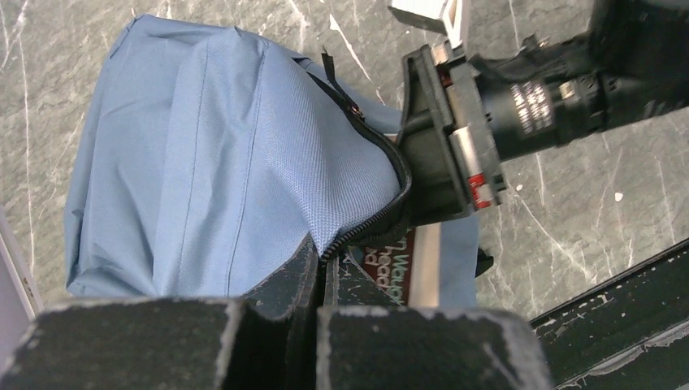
Operator: Depth of the spot at column 630, row 259 from the viewer? I need it in centimeters.
Robot: 38.0
Operator: How distant is the spot at column 538, row 260 from the spot at column 552, row 123? I need it in centimeters.
Robot: 25.4
Operator: Nearer to camera: the spot at column 62, row 51, or the spot at column 437, row 212?
Robot: spot at column 437, row 212
Operator: Depth reading at the spot at column 552, row 123? I need it in centimeters.
Robot: 18.8
Operator: If you measured from the camera, would the spot at column 558, row 58 or the spot at column 538, row 260 be closer?
Robot: spot at column 558, row 58
Operator: How far is the spot at column 62, row 51 from the spot at column 630, row 259? I need it in centimeters.
Robot: 75.3
Operator: Say whether the spot at column 619, row 241 is located less than 60cm from the camera that shot this. Return a boolean.
Robot: True
